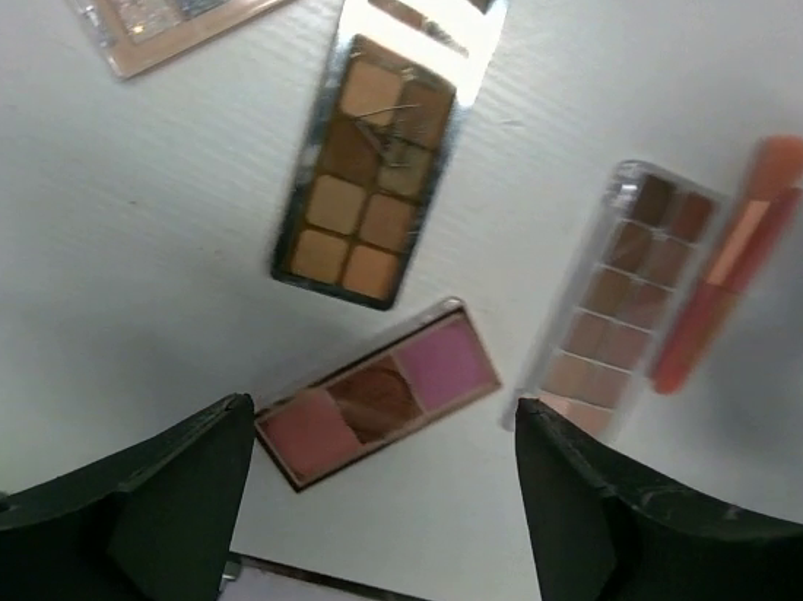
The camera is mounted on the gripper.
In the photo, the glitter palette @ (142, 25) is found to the left of the gripper.
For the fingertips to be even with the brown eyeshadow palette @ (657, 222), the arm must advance 11.4 cm.
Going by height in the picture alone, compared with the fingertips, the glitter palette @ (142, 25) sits higher.
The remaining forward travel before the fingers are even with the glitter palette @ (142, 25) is 11.8 cm.
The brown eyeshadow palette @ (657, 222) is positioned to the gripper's right.
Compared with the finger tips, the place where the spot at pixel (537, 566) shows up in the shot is lower.
